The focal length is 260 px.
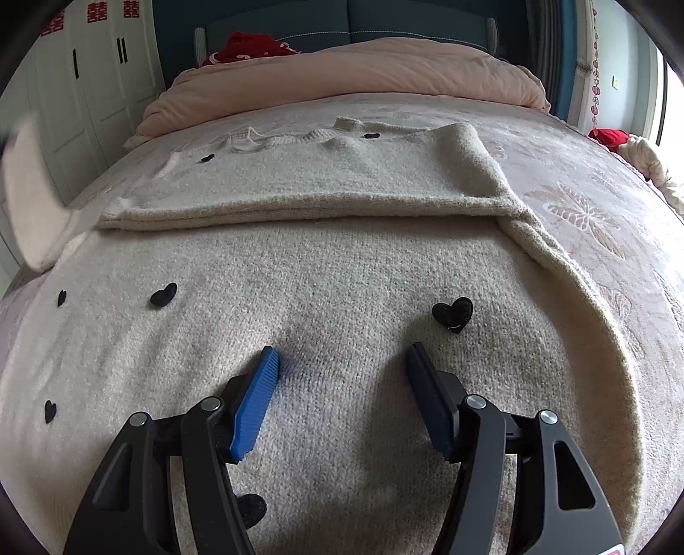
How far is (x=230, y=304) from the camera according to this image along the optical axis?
12.9cm

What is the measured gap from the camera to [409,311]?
121 millimetres

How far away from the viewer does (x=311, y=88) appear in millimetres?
626

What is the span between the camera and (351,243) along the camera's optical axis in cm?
15.3

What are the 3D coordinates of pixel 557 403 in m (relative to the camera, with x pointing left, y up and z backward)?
(-0.093, -0.051, -0.080)

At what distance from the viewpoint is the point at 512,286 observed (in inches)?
4.85

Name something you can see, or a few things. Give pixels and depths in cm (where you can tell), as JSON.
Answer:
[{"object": "cream knit sweater", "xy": [342, 298], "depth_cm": 12.8}, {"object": "bed", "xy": [576, 162]}]

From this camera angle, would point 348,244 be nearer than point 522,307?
No

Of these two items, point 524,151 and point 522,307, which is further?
point 524,151

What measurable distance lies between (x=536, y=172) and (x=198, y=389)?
365 mm

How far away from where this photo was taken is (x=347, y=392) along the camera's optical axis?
9.9 centimetres

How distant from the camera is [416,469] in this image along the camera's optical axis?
7.7 cm

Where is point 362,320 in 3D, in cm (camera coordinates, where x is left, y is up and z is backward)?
(-0.8, -1.5, -12.0)

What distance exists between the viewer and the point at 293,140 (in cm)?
29.7

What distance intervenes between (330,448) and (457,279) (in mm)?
101

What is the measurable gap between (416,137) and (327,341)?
0.247 m

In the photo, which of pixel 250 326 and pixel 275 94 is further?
pixel 275 94

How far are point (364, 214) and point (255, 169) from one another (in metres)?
0.154
